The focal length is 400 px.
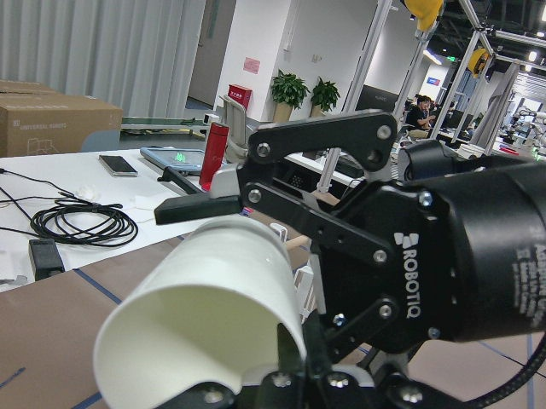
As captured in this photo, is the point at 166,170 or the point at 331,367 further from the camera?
the point at 166,170

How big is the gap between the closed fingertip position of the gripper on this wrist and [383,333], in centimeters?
4.0

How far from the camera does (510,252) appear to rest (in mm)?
147

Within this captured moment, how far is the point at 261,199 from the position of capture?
6.40 inches

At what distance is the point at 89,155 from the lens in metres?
1.36

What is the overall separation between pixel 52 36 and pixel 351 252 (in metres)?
3.85

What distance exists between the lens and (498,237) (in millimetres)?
148

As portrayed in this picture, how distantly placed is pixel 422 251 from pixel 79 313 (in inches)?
21.84

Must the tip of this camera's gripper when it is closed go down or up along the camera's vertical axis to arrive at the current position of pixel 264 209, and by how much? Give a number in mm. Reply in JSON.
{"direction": "up", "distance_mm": 56}

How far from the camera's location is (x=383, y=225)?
0.17 m

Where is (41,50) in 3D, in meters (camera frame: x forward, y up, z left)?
(3.200, 1.265, 1.898)

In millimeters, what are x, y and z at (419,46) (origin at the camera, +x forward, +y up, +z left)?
(1715, 694, -625)

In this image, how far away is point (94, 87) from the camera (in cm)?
370.8

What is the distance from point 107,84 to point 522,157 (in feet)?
13.68

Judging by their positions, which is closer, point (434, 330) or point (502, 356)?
point (434, 330)

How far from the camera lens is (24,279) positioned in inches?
27.44

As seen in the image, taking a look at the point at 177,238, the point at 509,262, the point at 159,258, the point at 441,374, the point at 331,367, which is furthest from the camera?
the point at 177,238

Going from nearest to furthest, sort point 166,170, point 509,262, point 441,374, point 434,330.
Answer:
point 509,262 → point 434,330 → point 441,374 → point 166,170

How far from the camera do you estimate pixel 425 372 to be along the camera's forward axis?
667 millimetres

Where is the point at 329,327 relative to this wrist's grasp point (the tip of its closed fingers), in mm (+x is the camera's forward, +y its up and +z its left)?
(19, 2, -12)

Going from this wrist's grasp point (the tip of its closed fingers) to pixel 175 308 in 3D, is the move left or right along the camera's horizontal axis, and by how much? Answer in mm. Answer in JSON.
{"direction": "left", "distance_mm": 56}

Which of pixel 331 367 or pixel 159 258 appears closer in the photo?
pixel 331 367

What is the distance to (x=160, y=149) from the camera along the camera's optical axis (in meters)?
1.53

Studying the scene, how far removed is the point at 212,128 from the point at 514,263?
48.50 inches

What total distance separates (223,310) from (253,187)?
5.8 centimetres

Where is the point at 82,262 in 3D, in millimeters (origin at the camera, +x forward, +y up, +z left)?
(816, -116, 398)

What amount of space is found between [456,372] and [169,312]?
680 millimetres
